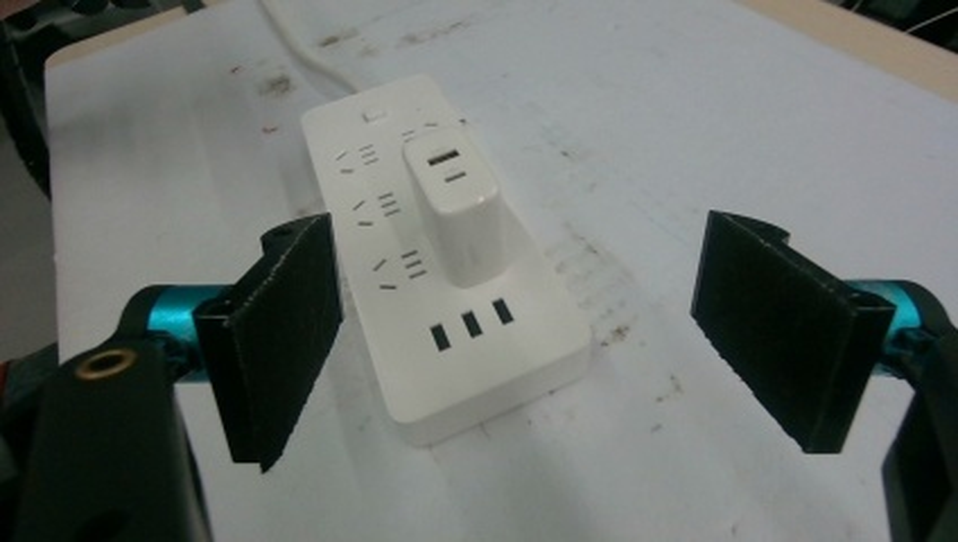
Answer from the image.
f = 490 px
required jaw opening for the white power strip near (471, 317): 83 mm
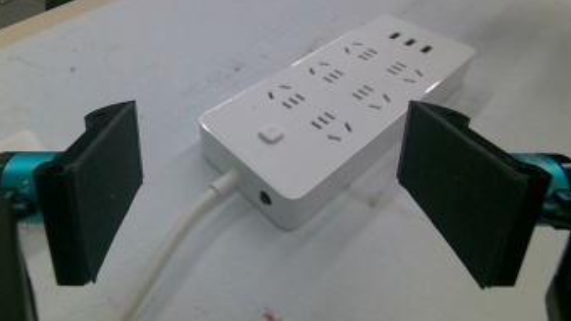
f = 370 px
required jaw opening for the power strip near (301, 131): 90 mm
